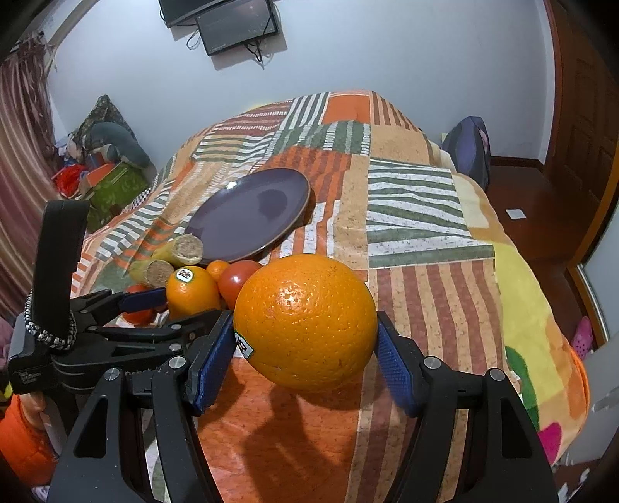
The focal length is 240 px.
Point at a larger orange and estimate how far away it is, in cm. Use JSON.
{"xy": [304, 313], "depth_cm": 8.4}
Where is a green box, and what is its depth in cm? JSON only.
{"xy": [123, 184], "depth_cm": 122.2}
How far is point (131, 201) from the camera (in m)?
1.30
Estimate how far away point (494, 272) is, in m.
0.17
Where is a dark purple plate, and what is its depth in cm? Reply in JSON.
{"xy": [250, 213], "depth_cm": 33.2}
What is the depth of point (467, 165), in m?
0.99
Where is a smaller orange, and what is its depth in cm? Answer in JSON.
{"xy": [192, 292], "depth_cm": 17.6}
